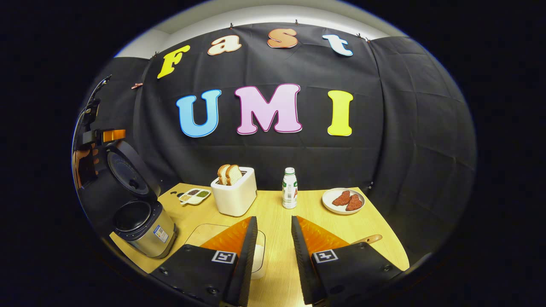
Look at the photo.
> Where along the depth axis is the table seen at (x=274, y=233), counting from the camera?
[a] 57.9 centimeters [b] 81.7 centimeters [c] 41.0 centimeters [d] 29.1 centimeters
[c] 41.0 centimeters
> What's the distance from my viewpoint to point (x=347, y=217)?
[a] 10.6 centimeters [b] 43.8 centimeters [c] 21.5 centimeters [d] 89.3 centimeters
[b] 43.8 centimeters
> How far off is point (x=230, y=150) from whoever took this picture?
[a] 75.9 centimeters [b] 49.0 centimeters
[a] 75.9 centimeters
> Between point (x=363, y=95) and the table seen at (x=274, y=233), how far is it?
[a] 141.8 centimeters [b] 70.1 centimeters [c] 99.7 centimeters [d] 201.7 centimeters
[c] 99.7 centimeters
